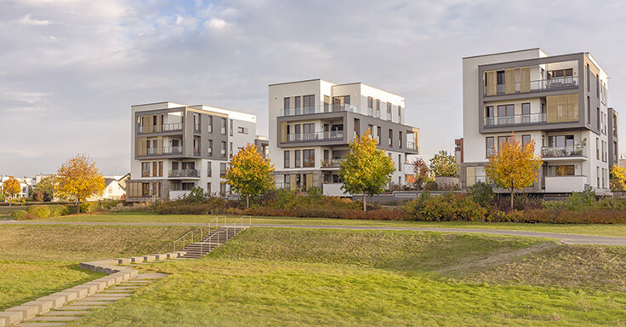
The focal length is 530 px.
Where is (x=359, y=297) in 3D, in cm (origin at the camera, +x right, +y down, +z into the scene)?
(113, 326, 1284)

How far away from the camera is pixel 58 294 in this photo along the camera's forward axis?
12.0 m

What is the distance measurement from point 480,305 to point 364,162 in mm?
27107

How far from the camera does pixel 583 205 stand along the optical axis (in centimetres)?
3078

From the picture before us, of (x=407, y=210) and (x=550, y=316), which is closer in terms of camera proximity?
(x=550, y=316)

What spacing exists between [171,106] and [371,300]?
195ft

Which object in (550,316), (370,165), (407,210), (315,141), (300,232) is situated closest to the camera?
(550,316)

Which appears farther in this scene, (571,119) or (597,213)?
(571,119)

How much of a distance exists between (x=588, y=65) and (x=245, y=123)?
45.5 metres

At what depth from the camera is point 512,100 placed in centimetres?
4362

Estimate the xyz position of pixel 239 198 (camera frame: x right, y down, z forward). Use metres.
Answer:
(-6.30, 3.02, 45.22)

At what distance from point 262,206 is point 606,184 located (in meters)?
31.2

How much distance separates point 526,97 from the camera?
42344 millimetres

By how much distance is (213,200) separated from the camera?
45344 mm

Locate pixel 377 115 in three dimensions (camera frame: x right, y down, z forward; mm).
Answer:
(7028, -5259, 57781)

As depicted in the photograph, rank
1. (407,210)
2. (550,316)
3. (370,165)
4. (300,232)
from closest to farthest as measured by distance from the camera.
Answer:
(550,316), (300,232), (407,210), (370,165)

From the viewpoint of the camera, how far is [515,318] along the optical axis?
10.8 meters

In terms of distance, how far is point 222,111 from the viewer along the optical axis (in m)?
72.2

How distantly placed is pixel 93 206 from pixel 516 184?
3662 cm

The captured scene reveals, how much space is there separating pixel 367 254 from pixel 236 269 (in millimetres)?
6316

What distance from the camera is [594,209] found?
97.3 feet

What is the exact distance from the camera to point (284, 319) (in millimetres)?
10516

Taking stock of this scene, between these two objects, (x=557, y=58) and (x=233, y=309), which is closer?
(x=233, y=309)
